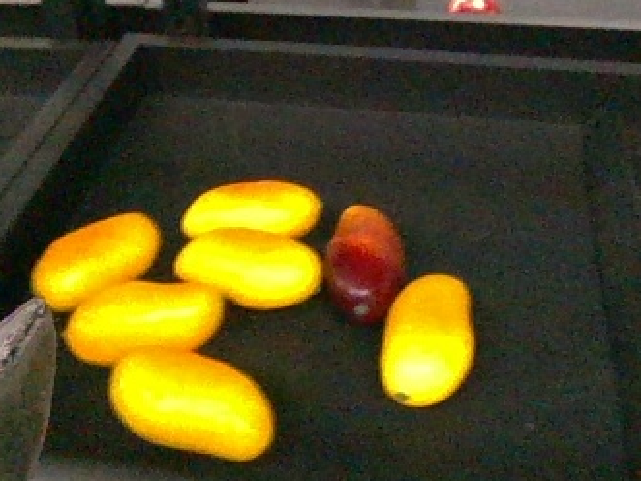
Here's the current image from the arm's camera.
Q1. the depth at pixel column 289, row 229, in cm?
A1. around 69.9 cm

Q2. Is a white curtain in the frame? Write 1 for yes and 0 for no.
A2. 0

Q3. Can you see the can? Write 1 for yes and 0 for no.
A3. 0

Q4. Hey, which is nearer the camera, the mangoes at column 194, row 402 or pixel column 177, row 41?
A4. the mangoes at column 194, row 402

